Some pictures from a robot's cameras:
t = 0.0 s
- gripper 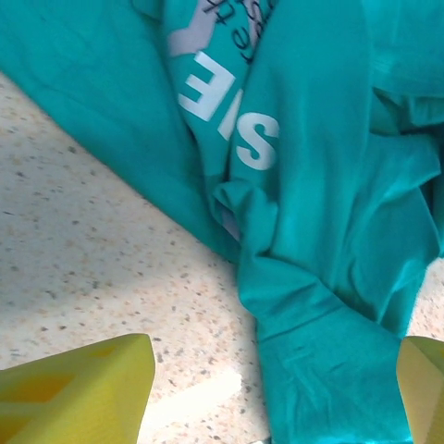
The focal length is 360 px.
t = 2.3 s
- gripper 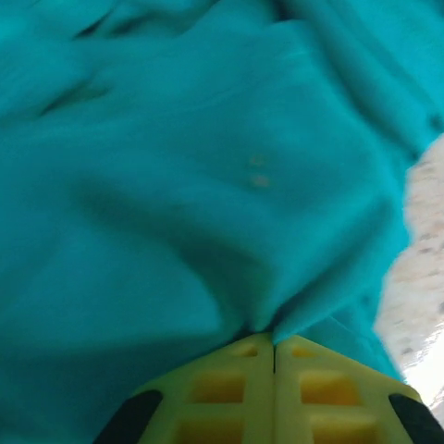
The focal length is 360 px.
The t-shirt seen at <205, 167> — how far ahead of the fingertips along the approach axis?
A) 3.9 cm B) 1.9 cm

A) 3.9 cm

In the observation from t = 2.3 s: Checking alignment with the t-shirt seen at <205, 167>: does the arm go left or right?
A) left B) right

A) left

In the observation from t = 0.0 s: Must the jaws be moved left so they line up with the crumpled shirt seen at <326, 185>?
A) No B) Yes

A) No

